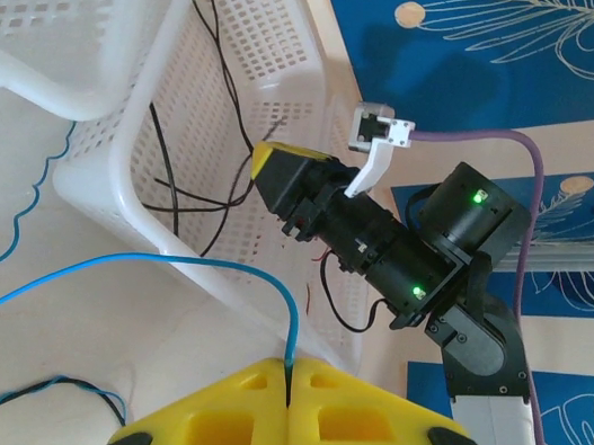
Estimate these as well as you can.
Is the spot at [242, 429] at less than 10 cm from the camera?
yes

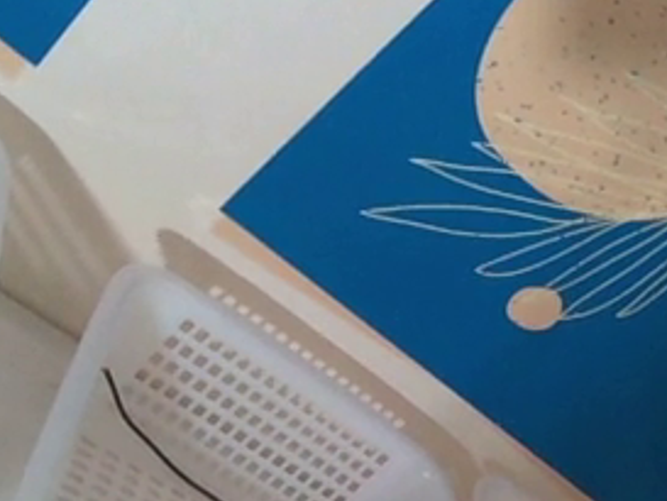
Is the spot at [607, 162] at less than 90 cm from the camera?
yes

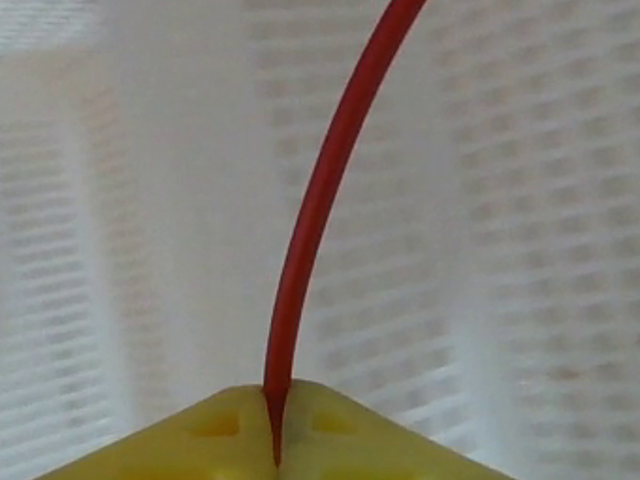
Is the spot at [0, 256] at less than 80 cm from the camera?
yes

